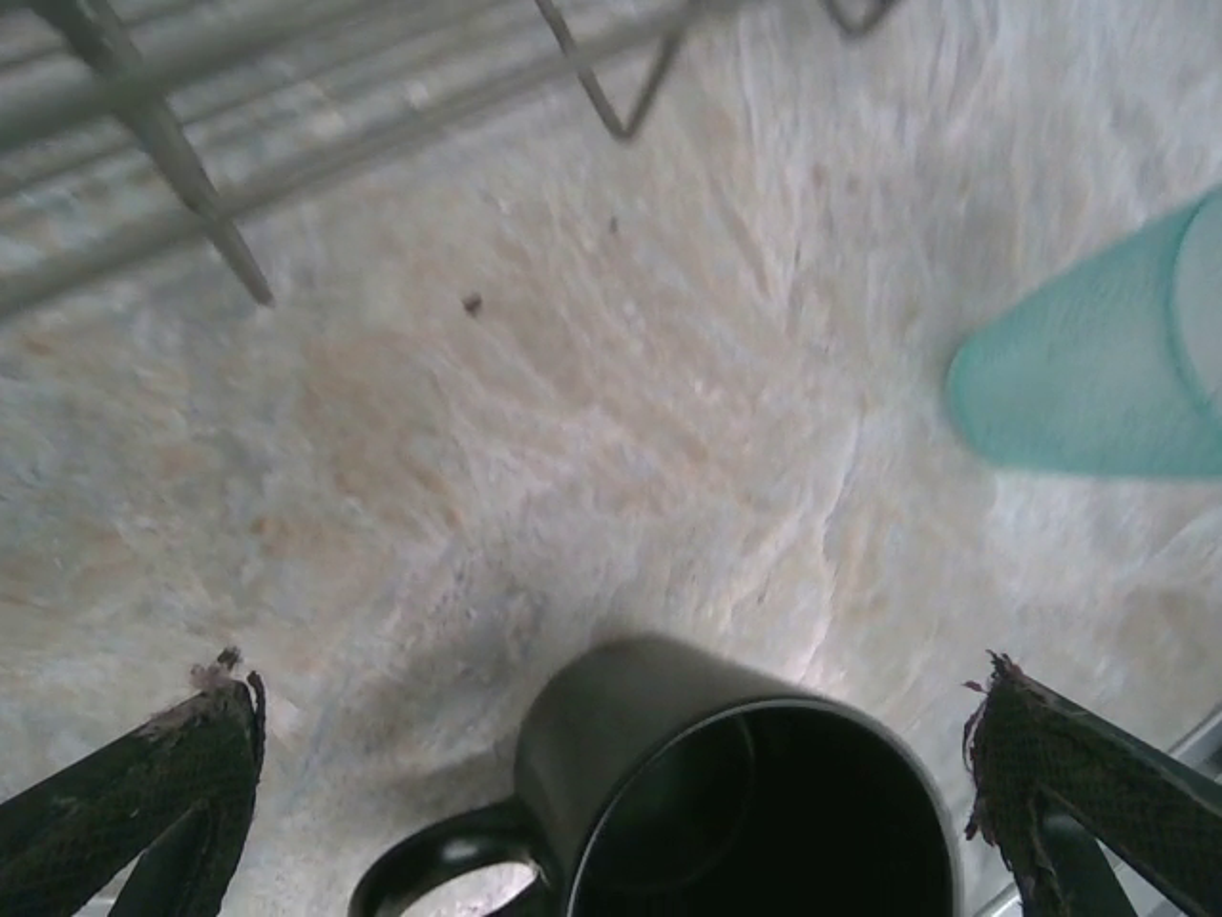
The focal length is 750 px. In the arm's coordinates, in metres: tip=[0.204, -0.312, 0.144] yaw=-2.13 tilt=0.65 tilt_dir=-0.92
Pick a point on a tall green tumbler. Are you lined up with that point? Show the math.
Tall green tumbler: pixel (1096, 381)
Spot straight below the gripper: (501, 627)
Offset right in the image ≈ 0.151 m
Offset up in the image ≈ 0.066 m
Image right, in the arm's axes = (cos(yaw), sin(yaw)) = (cos(-2.13), sin(-2.13)) = (-0.531, -0.848)
Image up, in the arm's axes = (-sin(yaw), cos(yaw)) = (0.848, -0.531)
Move = offset right × image right + offset up × image up = 0.151 × (-0.531, -0.848) + 0.066 × (0.848, -0.531) = (-0.024, -0.163) m
Goal = tip + move = (0.204, -0.312) + (-0.024, -0.163) = (0.180, -0.475) m
Distance to move = √((-0.024)² + (-0.163)²) = 0.165 m
Lined up (within 0.02 m)? 0.165 ≥ 0.02, so no
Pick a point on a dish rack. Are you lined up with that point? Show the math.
Dish rack: pixel (163, 119)
Spot straight below the gripper: (501, 627)
Offset right in the image ≈ -0.102 m
Offset up in the image ≈ 0.151 m
Image right, in the arm's axes = (cos(yaw), sin(yaw)) = (cos(-2.13), sin(-2.13)) = (-0.531, -0.848)
Image up, in the arm's axes = (-sin(yaw), cos(yaw)) = (0.848, -0.531)
Move = offset right × image right + offset up × image up = -0.102 × (-0.531, -0.848) + 0.151 × (0.848, -0.531) = (0.182, 0.006) m
Goal = tip + move = (0.204, -0.312) + (0.182, 0.006) = (0.386, -0.306) m
Distance to move = √(0.182² + 0.006²) = 0.182 m
Lined up (within 0.02 m)? 0.182 ≥ 0.02, so no
